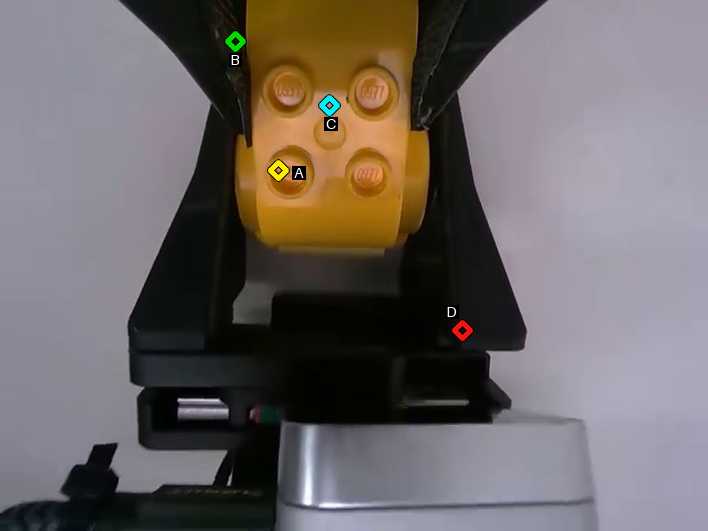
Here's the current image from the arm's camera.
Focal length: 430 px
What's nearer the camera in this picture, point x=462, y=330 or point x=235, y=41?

point x=235, y=41

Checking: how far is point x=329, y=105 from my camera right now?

around 3.5 in

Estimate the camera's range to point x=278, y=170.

around 3.7 in

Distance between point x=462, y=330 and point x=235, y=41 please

around 3.2 in

